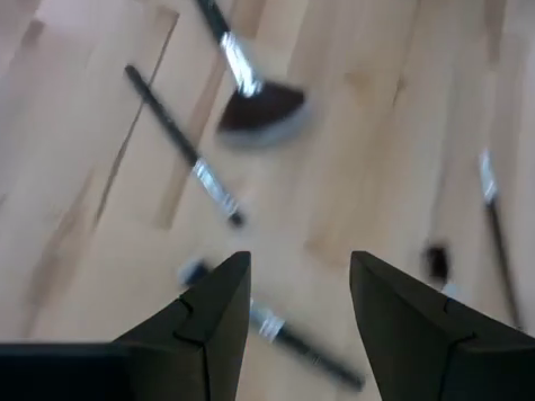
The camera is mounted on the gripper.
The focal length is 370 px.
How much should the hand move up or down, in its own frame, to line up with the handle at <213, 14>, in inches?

3.7 inches up.

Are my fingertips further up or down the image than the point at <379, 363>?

Up.

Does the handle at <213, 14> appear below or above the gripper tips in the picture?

Above.

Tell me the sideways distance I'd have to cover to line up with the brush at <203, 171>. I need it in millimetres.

55 millimetres to the left.

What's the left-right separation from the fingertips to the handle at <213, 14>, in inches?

2.0 inches to the left.

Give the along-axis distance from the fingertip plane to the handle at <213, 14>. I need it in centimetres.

~19.6 centimetres.

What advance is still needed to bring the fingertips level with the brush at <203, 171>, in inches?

~5.4 inches.

